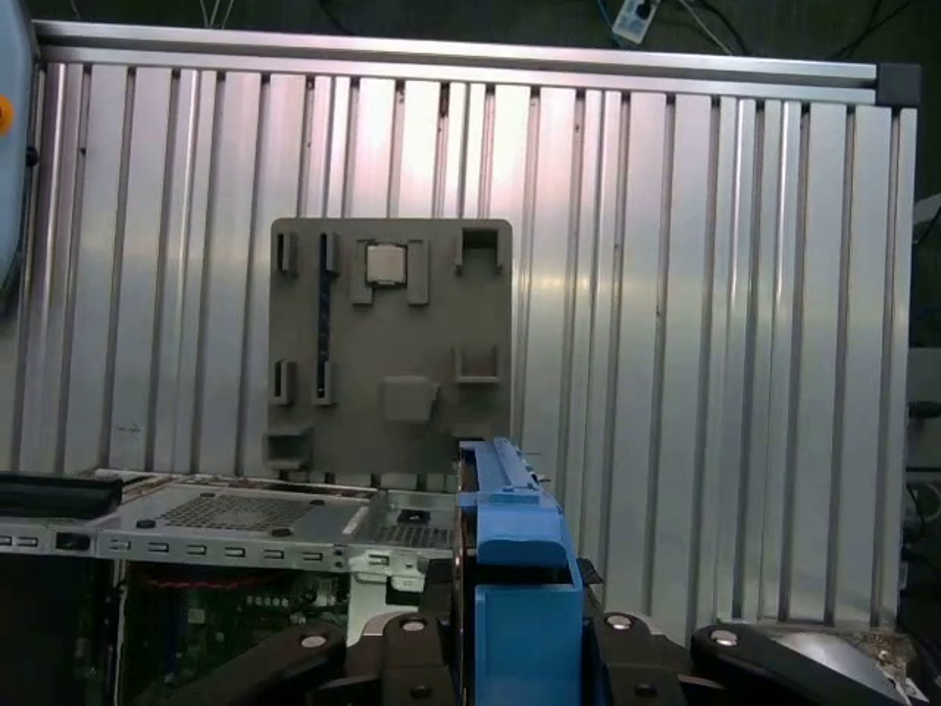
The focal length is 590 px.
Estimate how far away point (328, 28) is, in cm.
137.4
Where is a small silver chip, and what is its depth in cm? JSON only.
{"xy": [387, 262], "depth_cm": 49.1}
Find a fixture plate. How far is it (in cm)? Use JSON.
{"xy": [390, 344], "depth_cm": 49.7}
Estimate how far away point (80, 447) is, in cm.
50.5
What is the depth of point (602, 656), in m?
0.10
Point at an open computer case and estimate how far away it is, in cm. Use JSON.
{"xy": [221, 514], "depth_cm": 38.0}
